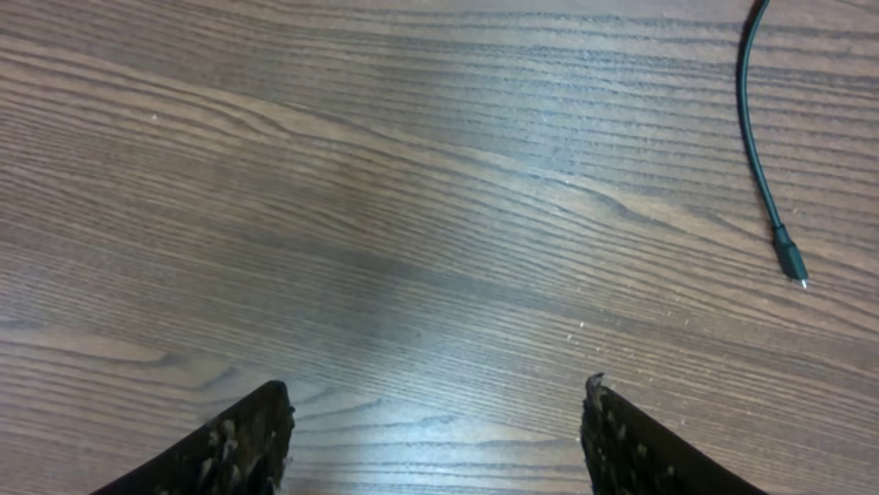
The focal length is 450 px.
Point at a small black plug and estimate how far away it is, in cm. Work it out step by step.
Location: (791, 263)
Edges: (780, 227), (798, 281)
Apparent size = sqrt((798 - 780)^2 + (281 - 227)^2) = 57 px
Real size: about 3.5 cm
Distance = focal length * real size / apparent size = 450 * 3.5 / 57 = 27.6 cm
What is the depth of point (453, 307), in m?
0.27
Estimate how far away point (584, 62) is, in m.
0.24
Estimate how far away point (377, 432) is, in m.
0.29
